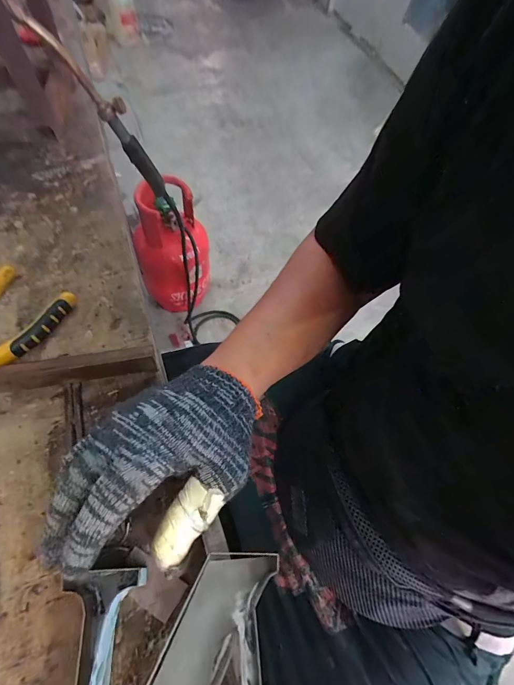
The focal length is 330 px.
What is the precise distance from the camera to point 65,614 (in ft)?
0.630

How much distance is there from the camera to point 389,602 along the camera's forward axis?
30.3 centimetres

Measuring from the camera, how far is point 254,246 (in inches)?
57.07

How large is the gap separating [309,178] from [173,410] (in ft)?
6.148

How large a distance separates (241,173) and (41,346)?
1604 mm

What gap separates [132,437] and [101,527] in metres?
0.050

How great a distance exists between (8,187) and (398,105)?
0.401m

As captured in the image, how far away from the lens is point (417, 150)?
0.865 feet

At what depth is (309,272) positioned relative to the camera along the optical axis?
13.11 inches

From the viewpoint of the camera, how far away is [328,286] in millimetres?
323

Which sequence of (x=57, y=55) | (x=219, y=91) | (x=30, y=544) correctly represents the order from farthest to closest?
(x=219, y=91) → (x=57, y=55) → (x=30, y=544)

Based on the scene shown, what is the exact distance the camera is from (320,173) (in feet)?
5.806

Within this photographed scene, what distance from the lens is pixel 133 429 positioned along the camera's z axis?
0.190 meters

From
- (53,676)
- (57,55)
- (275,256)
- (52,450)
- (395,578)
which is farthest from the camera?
(275,256)

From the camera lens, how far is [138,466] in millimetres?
178

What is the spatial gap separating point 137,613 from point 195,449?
0.398 feet

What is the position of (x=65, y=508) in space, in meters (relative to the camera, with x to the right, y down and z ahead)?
(-0.112, 0.097, 0.175)

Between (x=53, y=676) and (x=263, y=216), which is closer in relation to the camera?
(x=53, y=676)

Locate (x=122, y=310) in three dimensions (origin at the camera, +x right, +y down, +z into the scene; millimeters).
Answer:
(-129, -29, 307)

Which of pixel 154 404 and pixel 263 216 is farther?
pixel 263 216

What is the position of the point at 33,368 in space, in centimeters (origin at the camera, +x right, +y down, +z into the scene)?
(-18.8, 2.3, 26.2)

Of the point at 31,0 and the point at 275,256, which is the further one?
the point at 275,256

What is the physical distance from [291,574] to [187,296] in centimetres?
92.7
